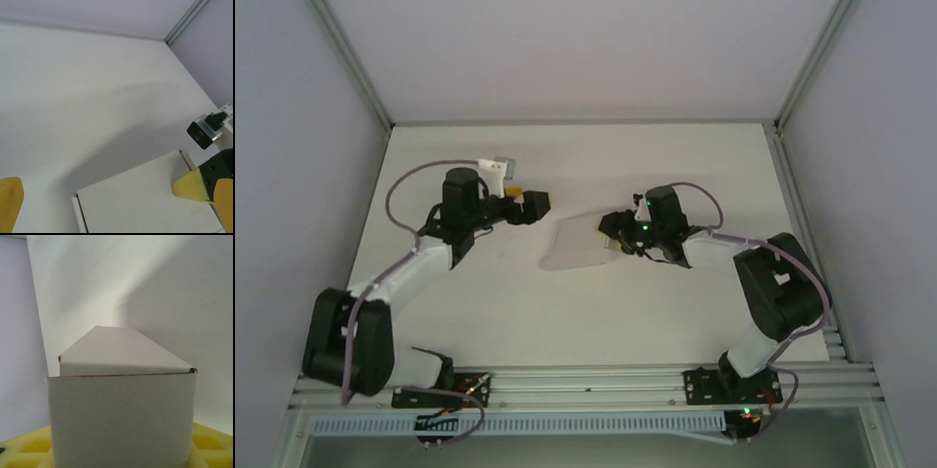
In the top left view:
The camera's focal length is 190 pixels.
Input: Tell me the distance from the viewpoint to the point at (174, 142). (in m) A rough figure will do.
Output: It's about 0.44 m away.
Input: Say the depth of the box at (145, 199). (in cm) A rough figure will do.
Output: It's roughly 23 cm from the lens.
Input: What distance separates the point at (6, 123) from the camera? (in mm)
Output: I'd say 269 mm.
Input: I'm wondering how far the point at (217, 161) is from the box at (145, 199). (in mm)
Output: I'd say 93 mm.
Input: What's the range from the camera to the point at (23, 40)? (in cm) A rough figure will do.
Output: Close to 38 cm.
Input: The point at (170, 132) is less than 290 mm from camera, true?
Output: no
